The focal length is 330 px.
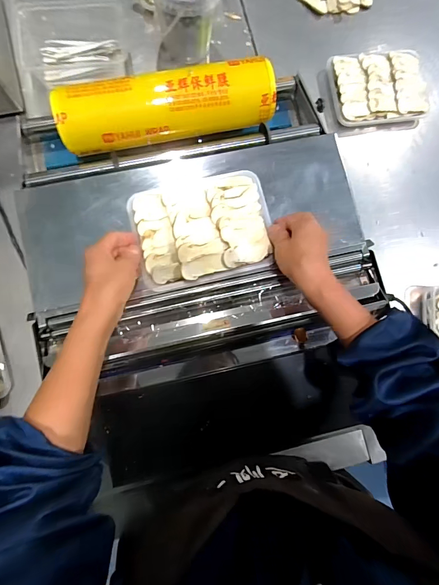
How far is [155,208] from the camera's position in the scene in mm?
430

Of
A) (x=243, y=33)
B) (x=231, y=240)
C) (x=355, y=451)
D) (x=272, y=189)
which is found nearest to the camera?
(x=231, y=240)

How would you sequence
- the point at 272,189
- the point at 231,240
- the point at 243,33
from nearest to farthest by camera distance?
the point at 231,240
the point at 272,189
the point at 243,33

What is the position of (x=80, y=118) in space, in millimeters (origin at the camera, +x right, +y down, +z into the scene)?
(-192, -240, 454)

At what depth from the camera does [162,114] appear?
470 millimetres

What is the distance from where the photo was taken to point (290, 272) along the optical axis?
384mm

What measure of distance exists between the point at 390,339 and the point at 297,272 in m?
0.117

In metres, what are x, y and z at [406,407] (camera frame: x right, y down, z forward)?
(0.178, 0.110, 0.314)

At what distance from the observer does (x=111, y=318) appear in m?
0.358

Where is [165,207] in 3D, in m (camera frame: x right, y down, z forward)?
(-0.070, -0.110, 0.429)

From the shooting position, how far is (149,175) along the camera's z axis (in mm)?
470

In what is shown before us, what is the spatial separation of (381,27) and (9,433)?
2.949ft

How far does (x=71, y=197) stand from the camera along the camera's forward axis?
0.440 meters

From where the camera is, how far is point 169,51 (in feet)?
1.968

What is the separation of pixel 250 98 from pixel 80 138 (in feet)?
0.826

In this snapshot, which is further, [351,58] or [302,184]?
[351,58]

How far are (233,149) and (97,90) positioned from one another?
0.205 m

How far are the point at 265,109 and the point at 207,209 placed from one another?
0.197 m

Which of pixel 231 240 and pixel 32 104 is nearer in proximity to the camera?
pixel 231 240

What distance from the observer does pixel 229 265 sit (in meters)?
0.430

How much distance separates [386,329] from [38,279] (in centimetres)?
42.5

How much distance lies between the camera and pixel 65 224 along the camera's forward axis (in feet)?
1.438

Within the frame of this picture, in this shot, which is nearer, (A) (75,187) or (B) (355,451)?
(A) (75,187)
